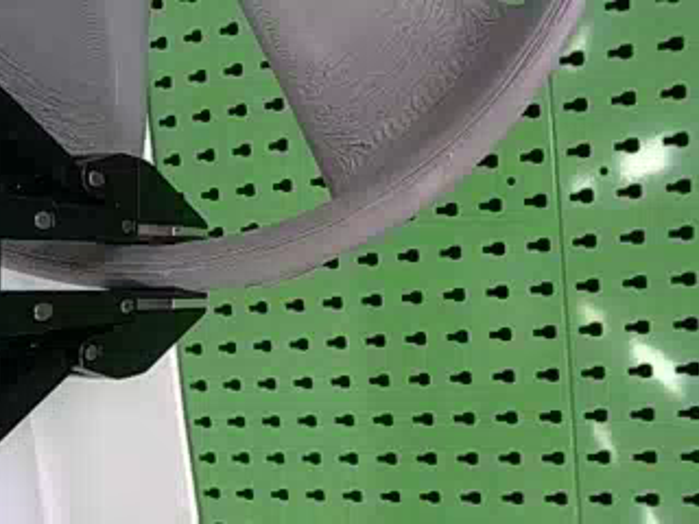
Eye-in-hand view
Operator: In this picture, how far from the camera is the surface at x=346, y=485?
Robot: 60.1 centimetres
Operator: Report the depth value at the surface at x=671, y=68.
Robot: 46.7 centimetres
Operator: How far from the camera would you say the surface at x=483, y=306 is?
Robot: 53.9 centimetres
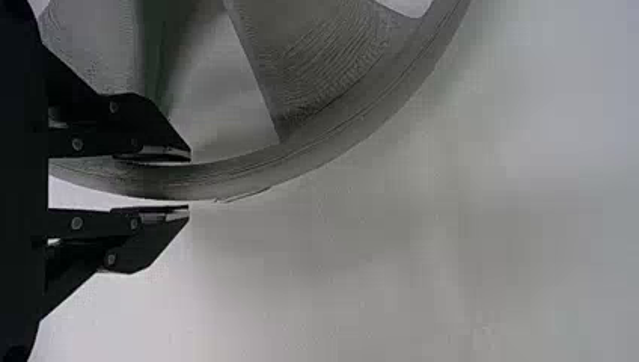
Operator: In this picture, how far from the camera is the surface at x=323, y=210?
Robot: 18.0 centimetres
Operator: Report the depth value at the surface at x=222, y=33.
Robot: 18.3 centimetres
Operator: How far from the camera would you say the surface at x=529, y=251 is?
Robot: 17.4 centimetres
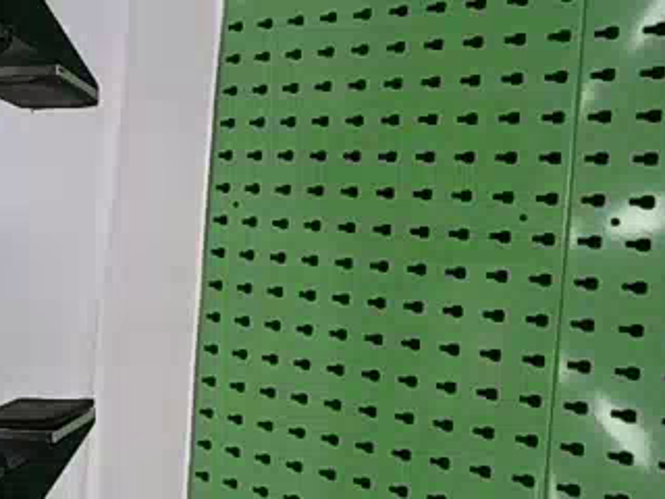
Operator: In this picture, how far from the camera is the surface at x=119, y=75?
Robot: 49.7 centimetres
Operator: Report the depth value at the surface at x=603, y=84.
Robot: 55.5 centimetres
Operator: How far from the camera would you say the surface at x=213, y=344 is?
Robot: 68.5 centimetres
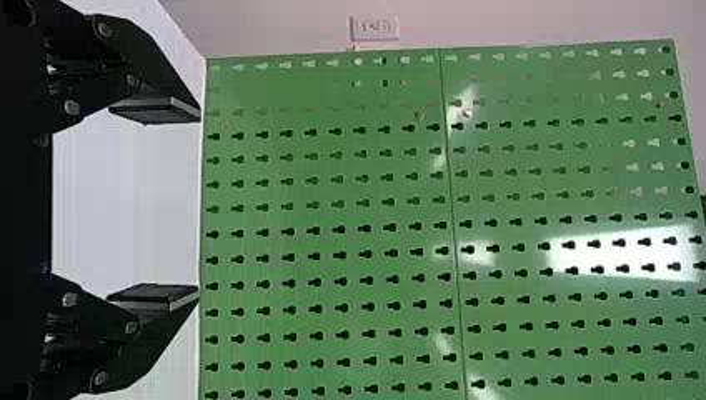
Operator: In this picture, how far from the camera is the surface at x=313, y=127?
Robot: 74.6 centimetres
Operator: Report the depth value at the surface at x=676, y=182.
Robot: 72.4 centimetres
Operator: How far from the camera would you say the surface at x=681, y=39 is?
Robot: 99.1 centimetres
